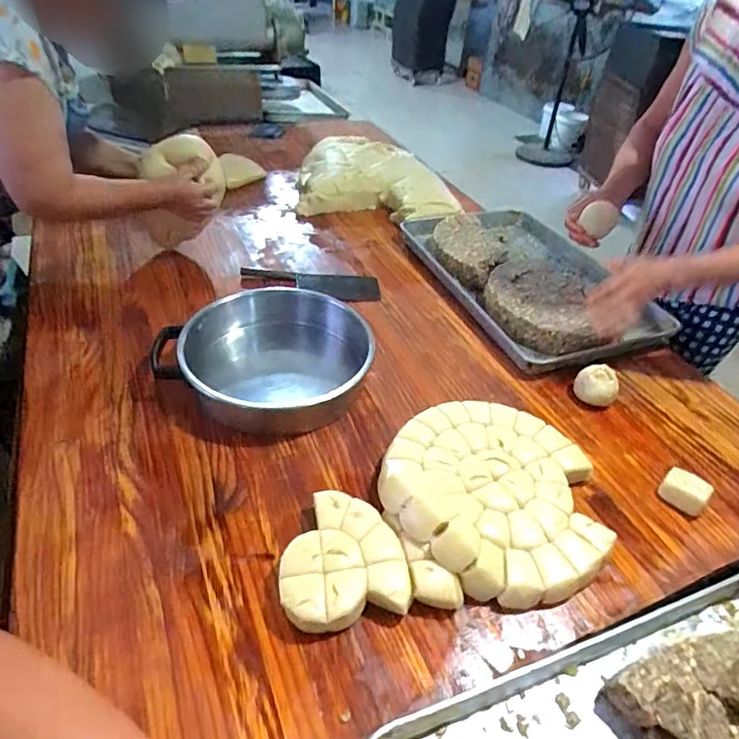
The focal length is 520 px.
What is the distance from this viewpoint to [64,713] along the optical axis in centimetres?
29.6

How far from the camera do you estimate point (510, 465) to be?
30.47 inches

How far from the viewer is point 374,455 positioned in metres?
0.817

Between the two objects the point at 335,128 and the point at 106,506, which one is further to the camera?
the point at 335,128

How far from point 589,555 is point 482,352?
461 millimetres

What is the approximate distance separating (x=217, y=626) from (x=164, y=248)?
901 millimetres

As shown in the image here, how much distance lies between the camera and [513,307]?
1.085 metres

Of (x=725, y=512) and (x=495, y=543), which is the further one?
(x=725, y=512)

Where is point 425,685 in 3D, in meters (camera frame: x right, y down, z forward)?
(0.063, 0.353, 0.582)

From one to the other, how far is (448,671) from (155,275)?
97.0 cm

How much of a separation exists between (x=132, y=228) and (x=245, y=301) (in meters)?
0.393

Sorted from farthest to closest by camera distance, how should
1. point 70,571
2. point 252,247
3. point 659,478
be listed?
point 252,247
point 659,478
point 70,571

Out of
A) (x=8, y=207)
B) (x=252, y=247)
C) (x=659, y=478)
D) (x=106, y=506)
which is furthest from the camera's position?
(x=252, y=247)

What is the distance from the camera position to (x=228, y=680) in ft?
1.863

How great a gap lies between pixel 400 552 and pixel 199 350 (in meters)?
0.512

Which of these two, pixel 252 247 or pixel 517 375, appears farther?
pixel 252 247

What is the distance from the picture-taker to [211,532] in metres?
0.701

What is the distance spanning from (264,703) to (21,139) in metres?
0.944

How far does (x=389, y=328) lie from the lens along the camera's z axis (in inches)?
42.12

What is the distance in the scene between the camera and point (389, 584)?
0.621 m

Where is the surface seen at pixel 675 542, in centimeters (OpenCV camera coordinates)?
(43.7, 24.7, 74.2)

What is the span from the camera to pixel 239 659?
58.6cm

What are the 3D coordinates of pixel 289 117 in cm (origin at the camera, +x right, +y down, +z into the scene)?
(-34.6, -108.6, 224.3)
